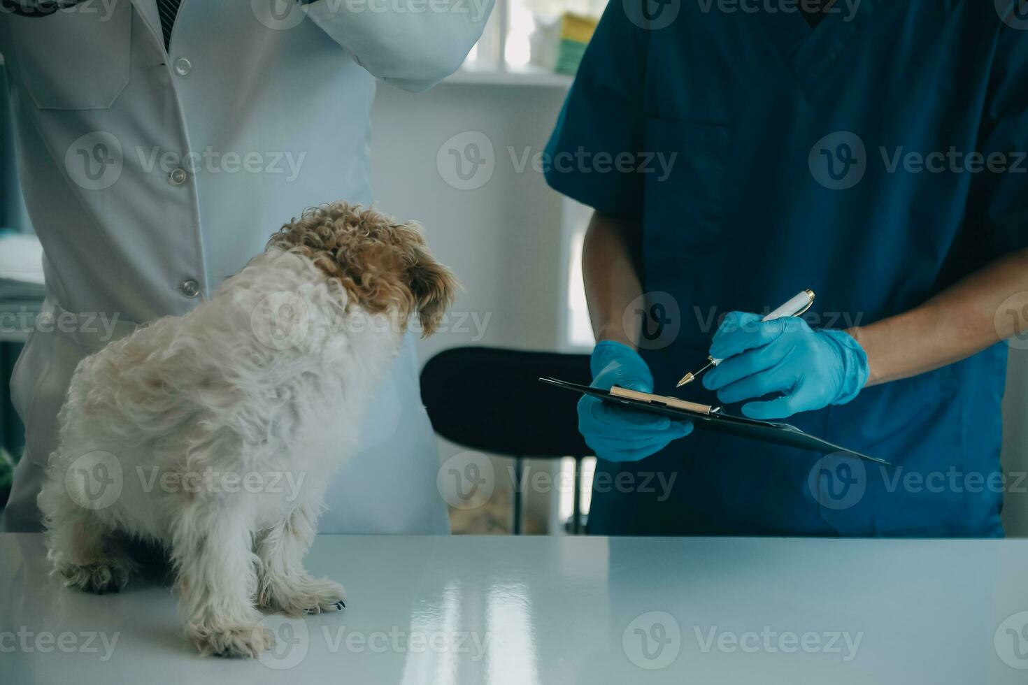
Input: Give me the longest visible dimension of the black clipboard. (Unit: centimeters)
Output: Approx. 28.9 cm
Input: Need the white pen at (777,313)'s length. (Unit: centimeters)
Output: Approx. 15.1 cm
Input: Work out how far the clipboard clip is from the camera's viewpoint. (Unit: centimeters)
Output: Approx. 94.4 cm
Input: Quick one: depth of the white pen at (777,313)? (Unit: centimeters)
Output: Approx. 101.8 cm
